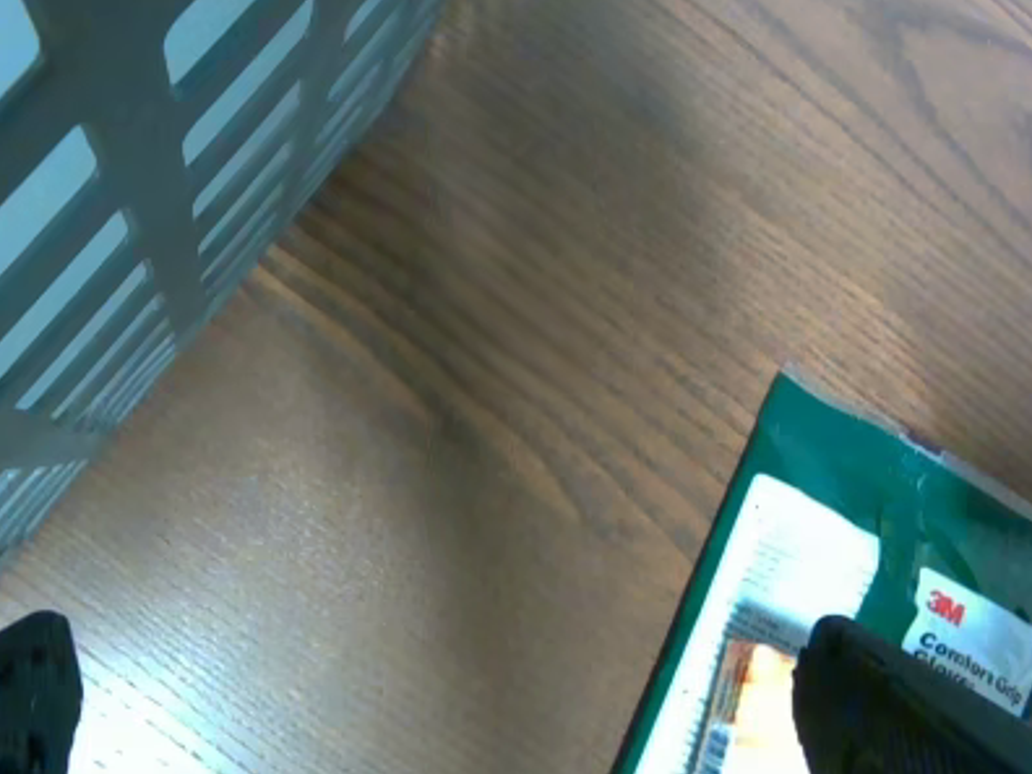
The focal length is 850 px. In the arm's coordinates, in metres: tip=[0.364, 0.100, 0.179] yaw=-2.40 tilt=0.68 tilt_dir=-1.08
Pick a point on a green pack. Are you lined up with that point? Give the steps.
Green pack: at (869, 532)
Going straight down, the gripper lands at: (313, 579)
Gap right in the picture ≈ 0.196 m
Gap up in the picture ≈ 0.016 m
Picture right, in the arm's axes = (cos(yaw), sin(yaw)) = (cos(-2.40), sin(-2.40)) = (-0.737, -0.675)
Picture up, in the arm's axes = (-sin(yaw), cos(yaw)) = (0.675, -0.737)
Move = gap right · picture right + gap up · picture up = 0.196 · (-0.737, -0.675) + 0.016 · (0.675, -0.737) = (-0.134, -0.144) m
Target = tip + move = (0.364, 0.100) + (-0.134, -0.144) = (0.230, -0.044) m
Distance to move = √((-0.134)² + (-0.144)²) = 0.197 m
Lined up (within 0.02 m)? 0.197 ≥ 0.02, so no
